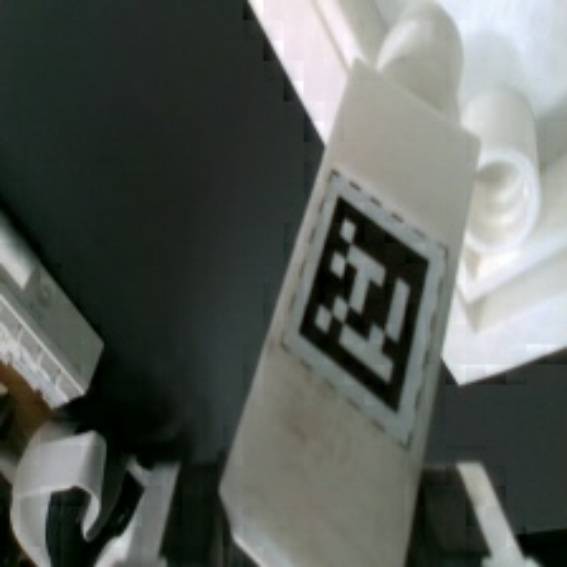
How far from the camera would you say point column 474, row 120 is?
approximately 170 mm
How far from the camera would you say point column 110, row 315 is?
approximately 357 mm
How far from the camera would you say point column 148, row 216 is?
approximately 284 mm
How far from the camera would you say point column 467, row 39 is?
approximately 167 mm
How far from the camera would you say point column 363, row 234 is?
approximately 80 mm
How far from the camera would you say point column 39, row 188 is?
approximately 309 mm
